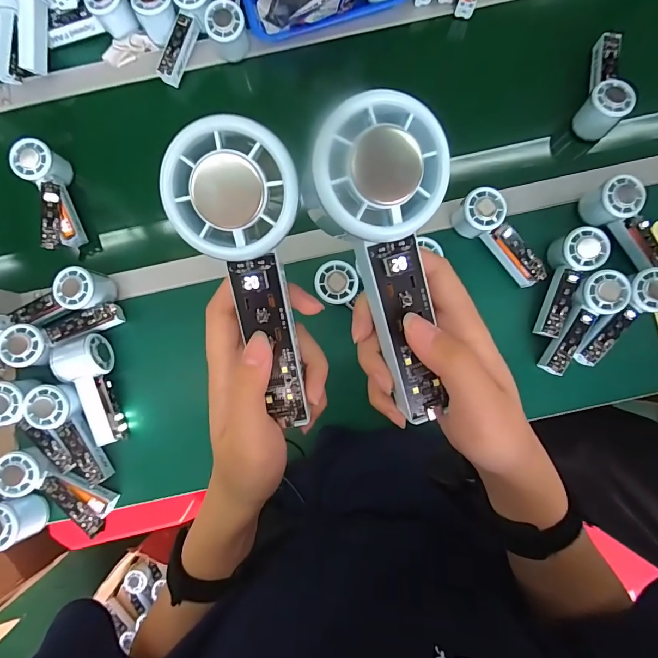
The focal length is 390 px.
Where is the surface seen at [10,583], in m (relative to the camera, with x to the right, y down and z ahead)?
(-0.794, 0.632, 0.979)

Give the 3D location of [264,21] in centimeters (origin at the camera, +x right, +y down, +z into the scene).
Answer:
(-10.2, -48.5, 62.1)

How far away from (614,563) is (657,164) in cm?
71.8

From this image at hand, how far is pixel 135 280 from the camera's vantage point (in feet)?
1.960

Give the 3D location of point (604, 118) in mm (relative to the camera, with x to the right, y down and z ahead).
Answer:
(381, -291, 544)

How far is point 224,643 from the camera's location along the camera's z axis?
0.726 ft

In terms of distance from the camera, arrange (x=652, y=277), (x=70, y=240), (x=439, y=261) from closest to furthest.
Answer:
1. (x=439, y=261)
2. (x=652, y=277)
3. (x=70, y=240)

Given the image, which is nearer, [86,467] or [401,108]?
[401,108]

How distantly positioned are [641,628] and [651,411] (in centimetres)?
143.2

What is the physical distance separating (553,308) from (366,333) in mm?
435

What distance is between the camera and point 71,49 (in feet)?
2.029

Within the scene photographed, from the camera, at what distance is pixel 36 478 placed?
0.518 m

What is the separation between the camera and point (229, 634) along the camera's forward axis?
226 millimetres

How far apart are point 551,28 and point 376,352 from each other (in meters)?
0.817

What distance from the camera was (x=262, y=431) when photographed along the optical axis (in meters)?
0.197

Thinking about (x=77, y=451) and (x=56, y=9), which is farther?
(x=56, y=9)

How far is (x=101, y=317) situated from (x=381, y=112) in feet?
1.723

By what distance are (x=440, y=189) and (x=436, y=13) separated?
644 millimetres

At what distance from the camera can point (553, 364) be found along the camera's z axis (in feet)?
1.760

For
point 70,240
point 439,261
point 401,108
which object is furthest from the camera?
point 70,240

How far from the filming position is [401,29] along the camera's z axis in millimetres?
650

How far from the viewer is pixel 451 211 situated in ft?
1.892

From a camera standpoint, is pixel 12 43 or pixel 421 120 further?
pixel 12 43
